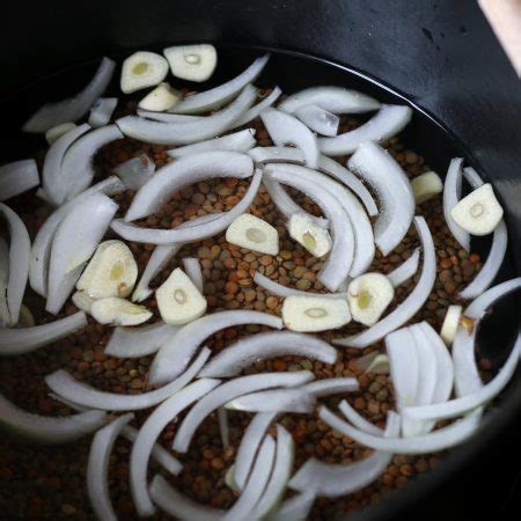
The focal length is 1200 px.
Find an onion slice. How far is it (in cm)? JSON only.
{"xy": [119, 400], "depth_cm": 38.0}
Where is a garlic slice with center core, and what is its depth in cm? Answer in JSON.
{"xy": [180, 299], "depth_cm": 39.3}
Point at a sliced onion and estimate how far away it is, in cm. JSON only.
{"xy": [189, 229], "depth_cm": 40.7}
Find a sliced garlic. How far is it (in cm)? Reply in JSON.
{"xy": [315, 313], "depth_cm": 39.3}
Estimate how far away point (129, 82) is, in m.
0.441
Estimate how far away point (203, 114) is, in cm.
43.7
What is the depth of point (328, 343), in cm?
39.1
